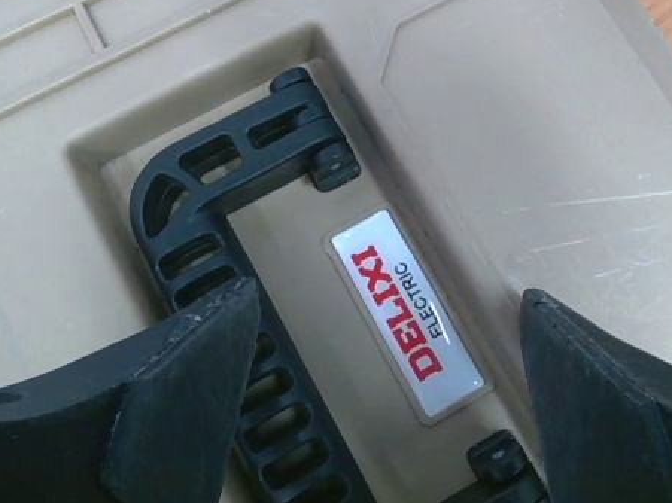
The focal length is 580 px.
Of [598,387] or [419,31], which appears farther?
[419,31]

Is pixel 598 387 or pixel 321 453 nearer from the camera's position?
pixel 598 387

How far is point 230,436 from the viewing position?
135mm

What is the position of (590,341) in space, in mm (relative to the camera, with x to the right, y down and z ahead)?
(46, 16, 101)

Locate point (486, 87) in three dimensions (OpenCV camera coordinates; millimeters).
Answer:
(40, -44, 150)

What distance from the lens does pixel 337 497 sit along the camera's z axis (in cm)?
13.5

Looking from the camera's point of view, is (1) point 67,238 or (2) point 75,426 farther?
(1) point 67,238

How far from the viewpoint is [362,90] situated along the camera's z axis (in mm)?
152

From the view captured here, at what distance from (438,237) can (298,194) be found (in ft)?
0.129

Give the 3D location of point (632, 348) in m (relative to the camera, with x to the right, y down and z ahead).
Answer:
(0.052, 0.017, 0.098)

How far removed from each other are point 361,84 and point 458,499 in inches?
4.21

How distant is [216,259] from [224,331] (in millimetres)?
24

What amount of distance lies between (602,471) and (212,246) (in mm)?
103

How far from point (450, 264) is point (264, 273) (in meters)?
0.048

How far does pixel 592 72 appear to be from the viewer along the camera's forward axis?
0.492 feet

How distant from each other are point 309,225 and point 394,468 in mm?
65

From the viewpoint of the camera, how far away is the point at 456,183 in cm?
14.6

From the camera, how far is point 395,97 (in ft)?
0.495

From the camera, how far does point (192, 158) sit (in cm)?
15.3

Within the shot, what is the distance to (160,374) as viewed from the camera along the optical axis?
94 millimetres

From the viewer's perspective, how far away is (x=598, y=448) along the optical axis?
8.9cm
